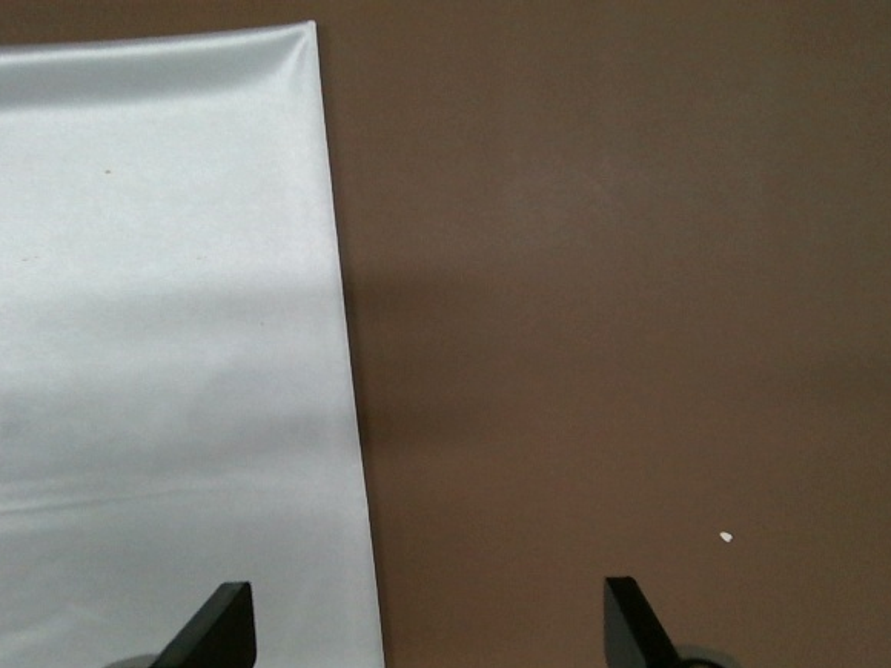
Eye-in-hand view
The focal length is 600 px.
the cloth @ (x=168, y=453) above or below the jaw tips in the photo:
Above
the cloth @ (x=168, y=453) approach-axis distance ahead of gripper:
12 in
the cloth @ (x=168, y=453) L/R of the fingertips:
Left
